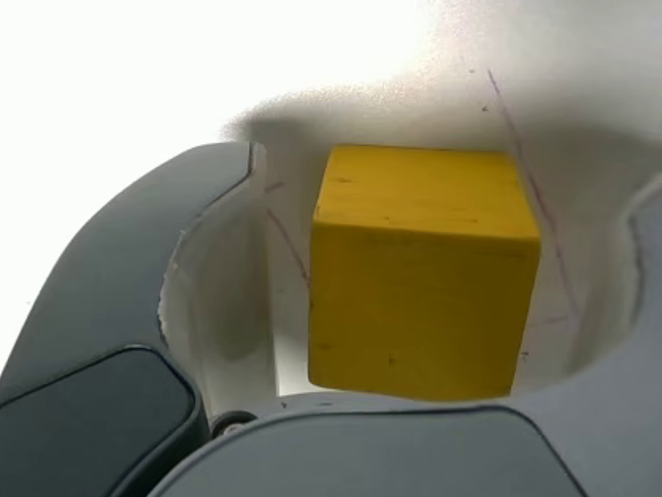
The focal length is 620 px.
Q1. the depth at the point at 540,334?
A) 16.8 cm
B) 9.7 cm
A1. A

Q2. What's the depth to the point at 21,459?
A) 26.3 cm
B) 54.1 cm
C) 12.8 cm
D) 6.2 cm
A2. D

Q3. Guess how far the point at 223,113 is from the lens.
A) 30.3 cm
B) 14.6 cm
A3. B

Q4. Checking: how far is the point at 569,148 from my camera right now?
A) 14.2 cm
B) 28.1 cm
C) 55.5 cm
A4. A

Q5. Could you estimate how far the point at 465,84 is from the camera?
A) 13.7 cm
B) 7.1 cm
A5. A

